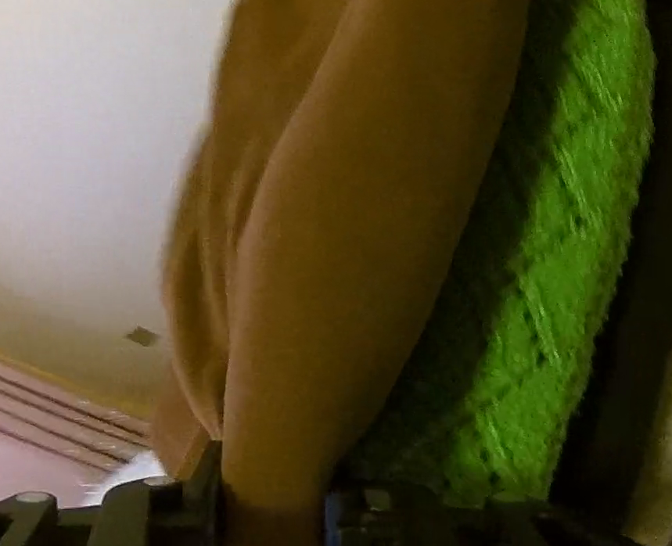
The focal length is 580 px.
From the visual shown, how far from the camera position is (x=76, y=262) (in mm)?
1542

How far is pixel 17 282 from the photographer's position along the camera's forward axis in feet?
5.17

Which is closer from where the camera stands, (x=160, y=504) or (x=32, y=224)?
(x=160, y=504)

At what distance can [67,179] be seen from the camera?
1.34 meters

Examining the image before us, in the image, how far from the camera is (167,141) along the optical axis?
1298 millimetres

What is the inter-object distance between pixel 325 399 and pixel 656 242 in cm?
10.5

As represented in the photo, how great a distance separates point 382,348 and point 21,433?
6.125 feet

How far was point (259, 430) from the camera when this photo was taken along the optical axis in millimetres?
111

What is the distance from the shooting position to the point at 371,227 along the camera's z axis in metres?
0.11

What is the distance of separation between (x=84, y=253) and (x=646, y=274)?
158.2 cm

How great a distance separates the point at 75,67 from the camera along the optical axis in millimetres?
1134

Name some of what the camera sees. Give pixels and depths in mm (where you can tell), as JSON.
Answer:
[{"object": "brown garment", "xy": [366, 228], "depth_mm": 114}, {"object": "green sweater", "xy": [546, 290]}]

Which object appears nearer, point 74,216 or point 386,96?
point 386,96

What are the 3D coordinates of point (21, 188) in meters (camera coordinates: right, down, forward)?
(-0.799, -0.236, 1.333)

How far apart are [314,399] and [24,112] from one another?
1.36 metres

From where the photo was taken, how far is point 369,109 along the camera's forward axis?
11.5cm

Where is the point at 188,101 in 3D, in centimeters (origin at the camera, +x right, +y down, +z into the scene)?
(-32.0, -38.8, 123.3)

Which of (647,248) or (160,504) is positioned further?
(647,248)
